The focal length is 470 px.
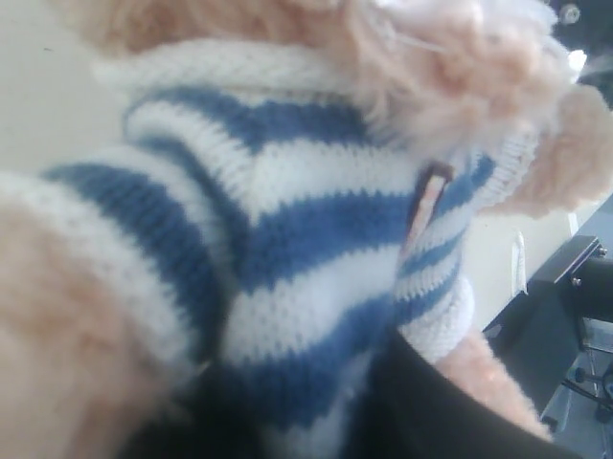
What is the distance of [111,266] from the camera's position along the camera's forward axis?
0.07 metres

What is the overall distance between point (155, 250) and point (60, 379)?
23 mm

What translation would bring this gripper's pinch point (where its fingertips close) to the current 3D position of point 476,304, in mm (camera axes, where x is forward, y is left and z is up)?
(325, -159, -59)

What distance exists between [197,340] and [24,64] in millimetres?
186

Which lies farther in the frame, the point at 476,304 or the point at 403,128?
the point at 476,304

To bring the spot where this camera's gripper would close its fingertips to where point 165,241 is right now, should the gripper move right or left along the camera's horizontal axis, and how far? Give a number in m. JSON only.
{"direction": "left", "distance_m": 0.023}

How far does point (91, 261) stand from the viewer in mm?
69

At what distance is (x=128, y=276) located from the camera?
69 millimetres

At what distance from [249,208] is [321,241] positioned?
0.042 feet

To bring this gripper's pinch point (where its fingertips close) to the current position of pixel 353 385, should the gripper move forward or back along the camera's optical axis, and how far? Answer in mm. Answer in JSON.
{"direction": "back", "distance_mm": 44}

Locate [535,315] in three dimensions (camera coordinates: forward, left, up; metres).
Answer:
(0.481, -0.234, -0.108)

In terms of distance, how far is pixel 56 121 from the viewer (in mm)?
212

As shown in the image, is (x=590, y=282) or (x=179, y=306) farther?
(x=590, y=282)

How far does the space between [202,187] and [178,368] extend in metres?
0.03

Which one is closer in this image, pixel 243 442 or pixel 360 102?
pixel 243 442

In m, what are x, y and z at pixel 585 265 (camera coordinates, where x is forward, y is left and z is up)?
(0.518, -0.305, -0.062)

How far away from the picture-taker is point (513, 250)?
0.48m

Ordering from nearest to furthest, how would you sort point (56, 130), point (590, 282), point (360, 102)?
point (360, 102)
point (56, 130)
point (590, 282)

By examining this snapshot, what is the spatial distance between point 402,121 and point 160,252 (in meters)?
0.05

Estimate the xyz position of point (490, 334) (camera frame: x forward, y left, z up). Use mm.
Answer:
(476, -186, -126)

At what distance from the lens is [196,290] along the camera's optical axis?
0.07 m

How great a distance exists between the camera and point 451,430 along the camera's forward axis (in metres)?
0.06

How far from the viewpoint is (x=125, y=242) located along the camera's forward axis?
0.230 feet

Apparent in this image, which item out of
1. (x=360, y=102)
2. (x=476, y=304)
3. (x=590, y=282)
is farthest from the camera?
(x=590, y=282)

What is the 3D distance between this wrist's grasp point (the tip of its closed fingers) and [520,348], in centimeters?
43.2

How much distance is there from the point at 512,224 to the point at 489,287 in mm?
74

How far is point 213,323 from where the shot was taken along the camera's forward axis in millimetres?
76
